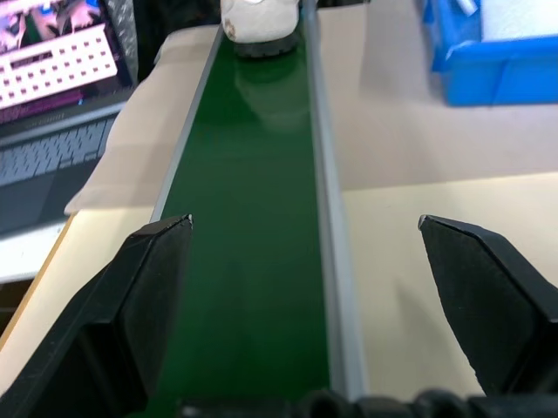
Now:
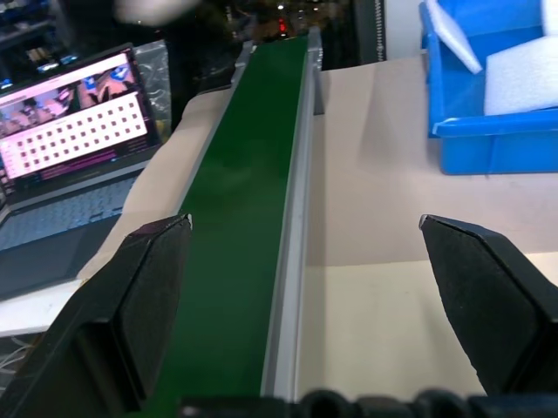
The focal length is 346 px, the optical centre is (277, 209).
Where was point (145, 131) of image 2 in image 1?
[115, 71]
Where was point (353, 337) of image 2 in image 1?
[375, 254]
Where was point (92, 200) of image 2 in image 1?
[59, 145]
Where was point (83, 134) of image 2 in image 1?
[42, 72]
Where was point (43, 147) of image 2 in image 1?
out of view
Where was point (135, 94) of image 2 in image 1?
[103, 28]
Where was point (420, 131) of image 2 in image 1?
[419, 67]
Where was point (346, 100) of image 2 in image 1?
[339, 38]
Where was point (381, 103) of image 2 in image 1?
[376, 41]
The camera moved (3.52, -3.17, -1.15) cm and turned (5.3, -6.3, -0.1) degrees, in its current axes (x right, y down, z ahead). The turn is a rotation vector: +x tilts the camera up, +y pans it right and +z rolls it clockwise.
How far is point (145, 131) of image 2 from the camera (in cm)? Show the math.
In image 1: (115, 71)
Lens distortion: small
Without the rotation = (115, 71) rotated by (-5.3, 6.3, 0.1) degrees = (164, 112)
Disparity in x = 164 − 145 = 19 px
Pixels from centre = 164 − 277 = -113 px
Depth = (focal length × move right − pixels from centre × move ahead) ÷ disparity = (346 × 3.52 − (-113) × (-1.15)) ÷ 19 = (1217.92 − 129.95) ÷ 19 = 1087.97 ÷ 19 = 57.3 cm
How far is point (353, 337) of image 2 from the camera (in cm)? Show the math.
In image 1: (375, 254)
Lens distortion: small
Without the rotation = (375, 254) rotated by (-5.3, 6.3, 0.1) degrees = (420, 290)
Disparity in x = 420 − 353 = 67 px
Pixels from centre = 420 − 277 = 143 px
Depth = (focal length × move right − pixels from centre × move ahead) ÷ disparity = (346 × 3.52 − 143 × (-1.15)) ÷ 67 = (1217.92 − (-164.45)) ÷ 67 = 1382.37 ÷ 67 = 20.6 cm
